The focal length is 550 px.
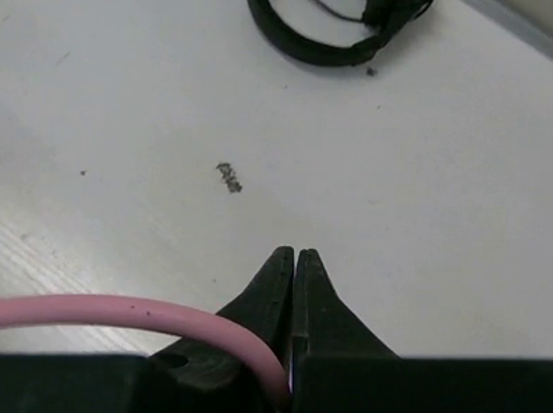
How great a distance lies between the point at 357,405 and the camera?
0.032 m

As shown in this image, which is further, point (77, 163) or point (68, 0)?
point (68, 0)

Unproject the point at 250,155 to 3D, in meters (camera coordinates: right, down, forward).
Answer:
(-0.021, -0.042, 0.444)

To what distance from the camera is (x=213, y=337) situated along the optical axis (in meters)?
0.087

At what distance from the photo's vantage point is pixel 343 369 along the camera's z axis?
0.109 feet

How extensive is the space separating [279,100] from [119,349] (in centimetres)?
23.4

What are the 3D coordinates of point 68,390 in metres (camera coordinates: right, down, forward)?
(-0.012, 0.011, 0.034)

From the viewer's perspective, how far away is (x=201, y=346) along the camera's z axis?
8.3 centimetres

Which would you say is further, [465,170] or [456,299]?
[465,170]

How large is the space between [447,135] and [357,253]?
0.470 feet

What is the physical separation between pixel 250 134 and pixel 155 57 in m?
0.108

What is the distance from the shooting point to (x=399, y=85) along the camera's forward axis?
488 millimetres

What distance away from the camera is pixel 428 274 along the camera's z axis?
418 millimetres

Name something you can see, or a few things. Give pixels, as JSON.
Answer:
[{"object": "cable", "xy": [68, 312]}]

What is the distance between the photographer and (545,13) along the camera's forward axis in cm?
53.9

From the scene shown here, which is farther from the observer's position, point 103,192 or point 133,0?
point 133,0

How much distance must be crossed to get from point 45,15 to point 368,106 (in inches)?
11.37

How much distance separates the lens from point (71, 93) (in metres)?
0.449
